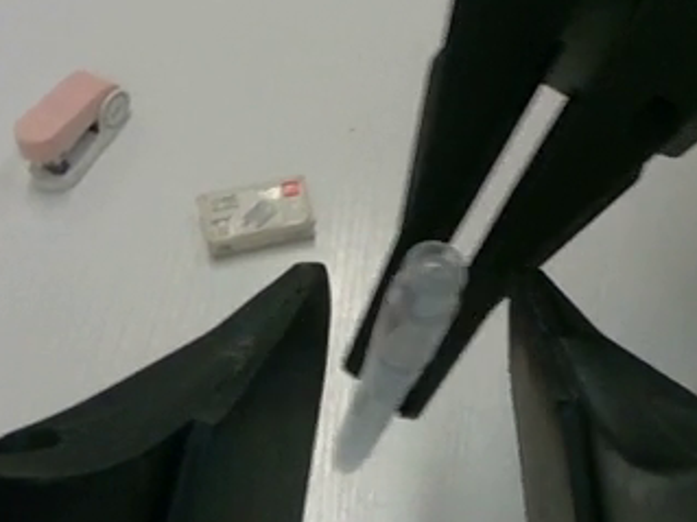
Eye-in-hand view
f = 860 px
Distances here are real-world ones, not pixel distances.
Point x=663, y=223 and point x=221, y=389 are 16 in apart.
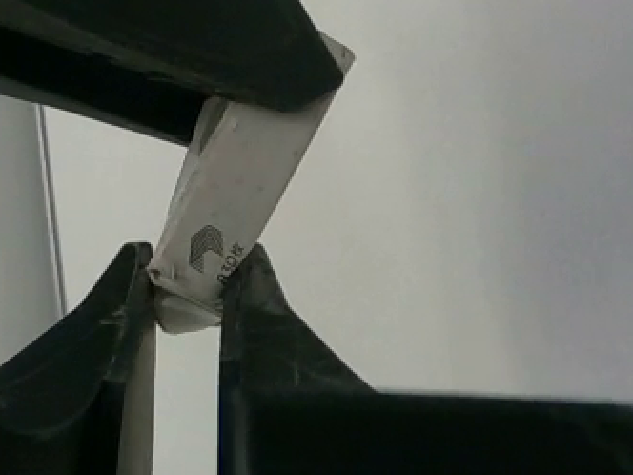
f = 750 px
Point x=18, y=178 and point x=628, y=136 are 20 in apart.
